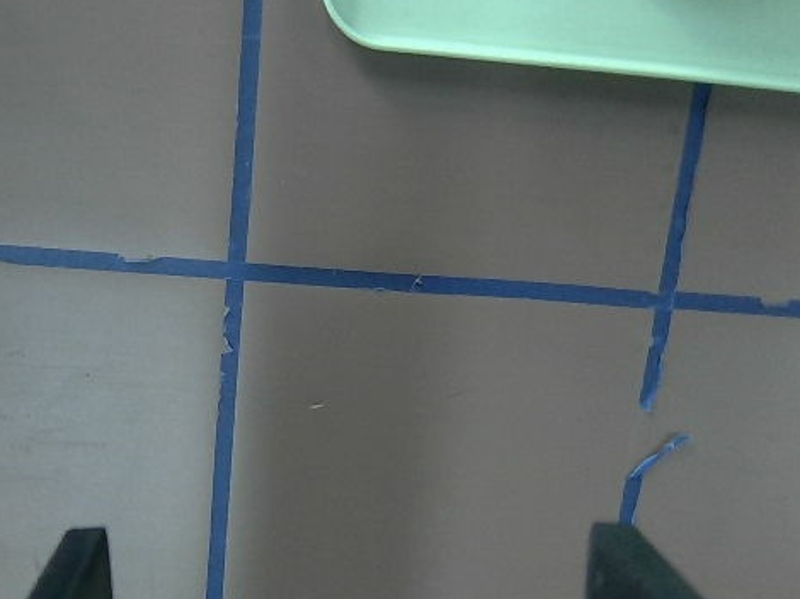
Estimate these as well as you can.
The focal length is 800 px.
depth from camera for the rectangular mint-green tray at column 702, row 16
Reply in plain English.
From the lens, the rectangular mint-green tray is about 0.407m away.
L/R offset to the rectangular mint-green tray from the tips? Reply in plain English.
Relative to the jaws, the side-to-side position of the rectangular mint-green tray is 0.194m to the right.
